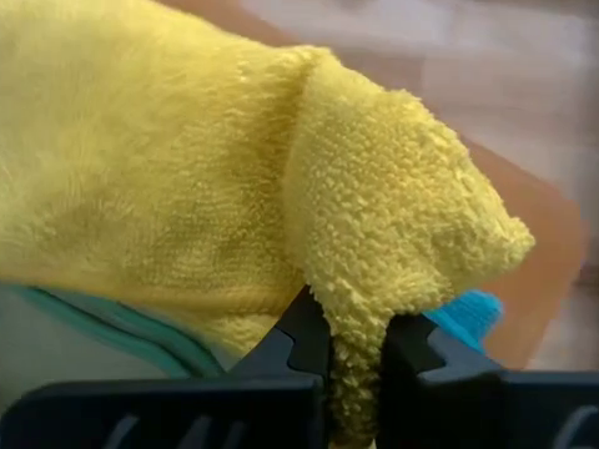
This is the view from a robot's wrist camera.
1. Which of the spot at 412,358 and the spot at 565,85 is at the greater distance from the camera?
The spot at 565,85
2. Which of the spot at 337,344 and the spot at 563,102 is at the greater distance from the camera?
The spot at 563,102
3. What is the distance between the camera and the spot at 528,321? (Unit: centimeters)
18.5 centimeters
